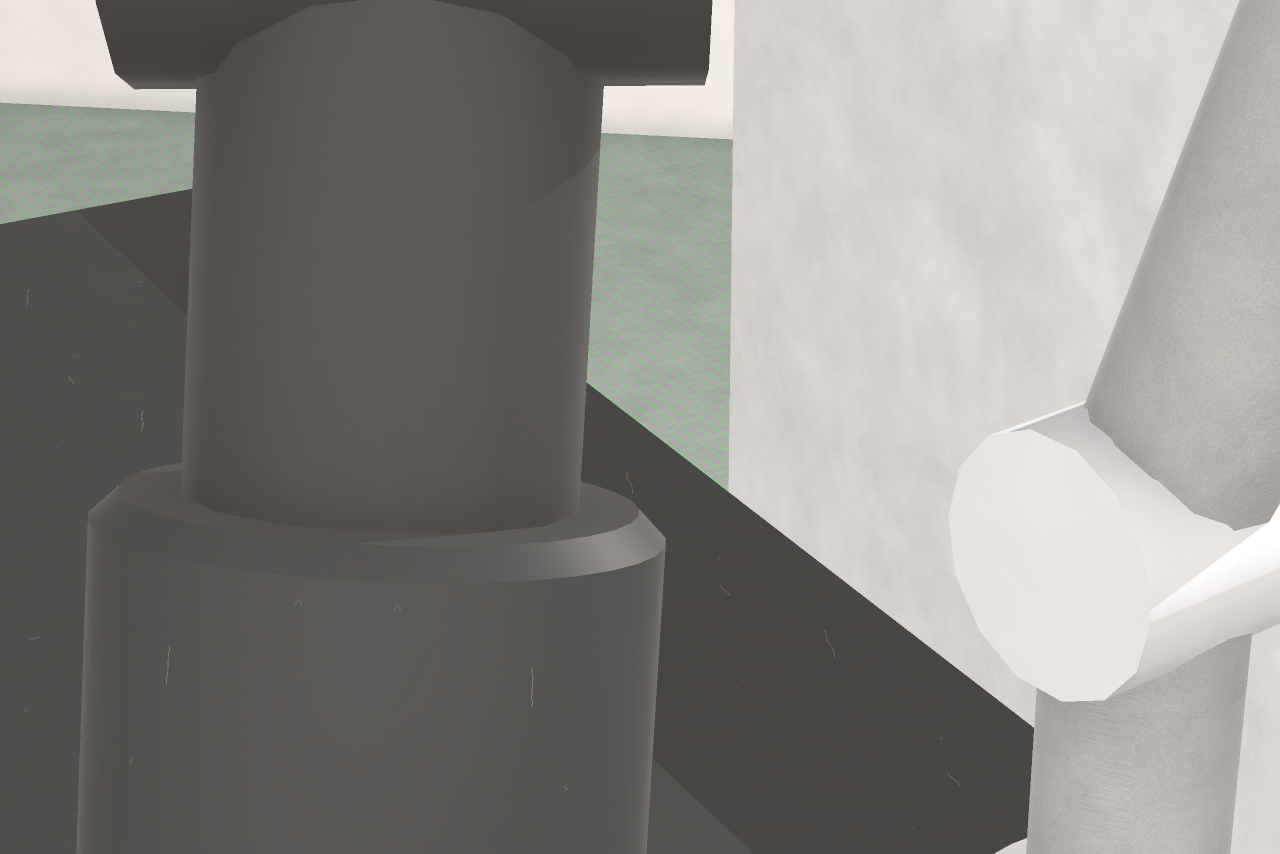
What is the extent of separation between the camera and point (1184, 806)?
36.14 inches

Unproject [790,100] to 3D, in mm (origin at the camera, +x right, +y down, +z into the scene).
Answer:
(91, -197, 1789)

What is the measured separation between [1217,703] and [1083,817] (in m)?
0.057

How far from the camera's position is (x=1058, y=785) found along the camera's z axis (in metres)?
0.930

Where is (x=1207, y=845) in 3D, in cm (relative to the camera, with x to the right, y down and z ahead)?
(17.8, 13.1, 92.9)

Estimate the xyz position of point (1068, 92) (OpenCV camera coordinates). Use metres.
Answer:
(0.222, -0.173, 1.536)

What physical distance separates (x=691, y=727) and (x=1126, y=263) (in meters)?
0.485

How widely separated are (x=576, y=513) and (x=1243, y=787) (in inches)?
50.20

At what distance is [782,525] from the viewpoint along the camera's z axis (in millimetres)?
1911

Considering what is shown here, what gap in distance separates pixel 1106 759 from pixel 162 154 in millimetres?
2956

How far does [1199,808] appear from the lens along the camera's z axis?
0.921m

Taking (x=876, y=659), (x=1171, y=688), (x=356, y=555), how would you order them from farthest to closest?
1. (x=876, y=659)
2. (x=1171, y=688)
3. (x=356, y=555)

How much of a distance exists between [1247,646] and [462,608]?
66.1cm

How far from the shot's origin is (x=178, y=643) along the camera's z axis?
287mm

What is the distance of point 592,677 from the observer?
0.294 meters

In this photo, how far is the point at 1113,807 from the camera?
91.9 cm

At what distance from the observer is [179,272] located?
1565mm

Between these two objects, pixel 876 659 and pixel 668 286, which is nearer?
pixel 876 659

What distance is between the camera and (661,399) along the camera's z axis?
3070 mm

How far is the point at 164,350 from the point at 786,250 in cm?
49.0

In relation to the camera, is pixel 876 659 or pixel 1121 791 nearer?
pixel 1121 791

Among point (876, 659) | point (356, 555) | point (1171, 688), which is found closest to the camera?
point (356, 555)

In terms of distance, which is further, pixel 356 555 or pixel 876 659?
pixel 876 659
